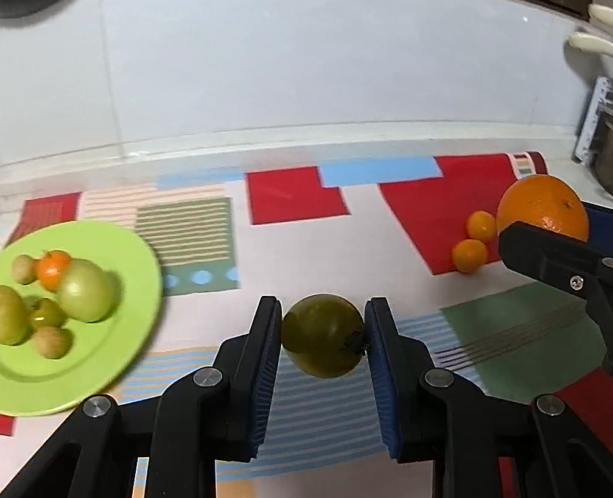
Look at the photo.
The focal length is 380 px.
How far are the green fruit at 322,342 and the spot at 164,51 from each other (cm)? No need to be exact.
~36 cm
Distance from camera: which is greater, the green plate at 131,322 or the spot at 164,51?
The spot at 164,51 lies farther out.
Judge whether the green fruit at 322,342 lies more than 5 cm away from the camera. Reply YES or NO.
YES
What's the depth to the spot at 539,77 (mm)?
445 mm, roughly.
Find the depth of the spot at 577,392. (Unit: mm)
Estimated at 223 mm.
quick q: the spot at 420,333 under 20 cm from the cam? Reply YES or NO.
NO
